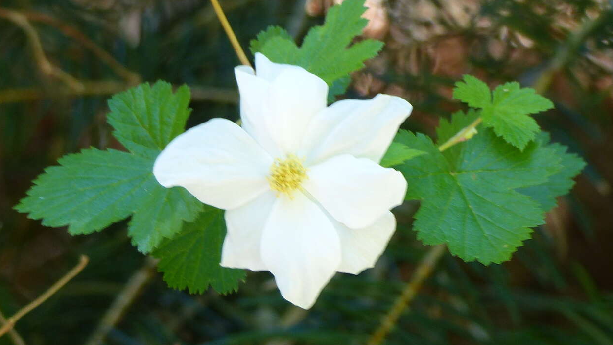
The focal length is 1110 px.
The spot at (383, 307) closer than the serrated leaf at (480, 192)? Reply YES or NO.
NO
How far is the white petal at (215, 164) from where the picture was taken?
The white petal at (215, 164) sits about 20.2 cm away.
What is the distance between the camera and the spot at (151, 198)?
21.1 cm from the camera.
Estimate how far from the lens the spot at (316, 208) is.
It's about 20.7 cm away.
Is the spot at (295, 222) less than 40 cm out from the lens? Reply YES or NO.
YES
